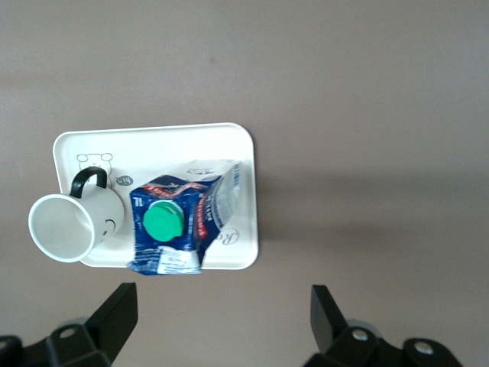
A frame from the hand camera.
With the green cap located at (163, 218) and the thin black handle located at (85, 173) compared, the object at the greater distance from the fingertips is the thin black handle.
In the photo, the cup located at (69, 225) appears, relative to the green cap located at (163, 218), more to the left.
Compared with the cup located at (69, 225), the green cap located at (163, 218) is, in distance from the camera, closer.
